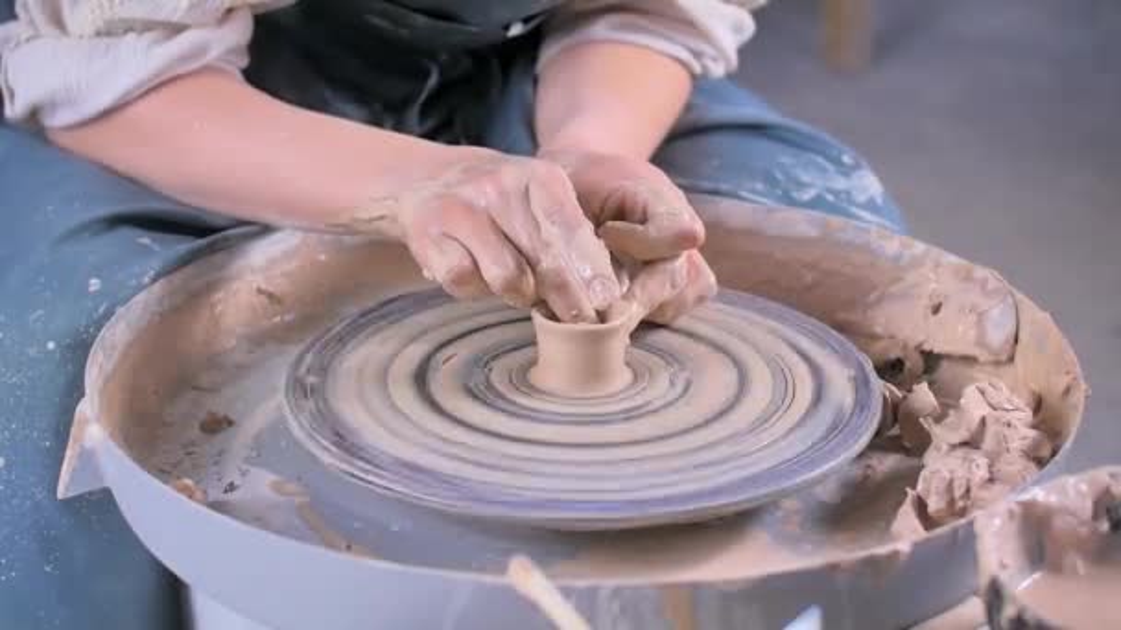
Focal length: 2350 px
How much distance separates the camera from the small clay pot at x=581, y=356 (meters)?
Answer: About 1.192m.
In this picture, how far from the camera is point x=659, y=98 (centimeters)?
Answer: About 147.2cm.
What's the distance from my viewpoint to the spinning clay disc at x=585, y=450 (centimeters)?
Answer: About 115.8cm.
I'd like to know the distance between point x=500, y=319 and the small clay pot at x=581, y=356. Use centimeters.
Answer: About 11.5cm.
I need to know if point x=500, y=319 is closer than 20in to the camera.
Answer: No.
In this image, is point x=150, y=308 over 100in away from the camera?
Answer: No.
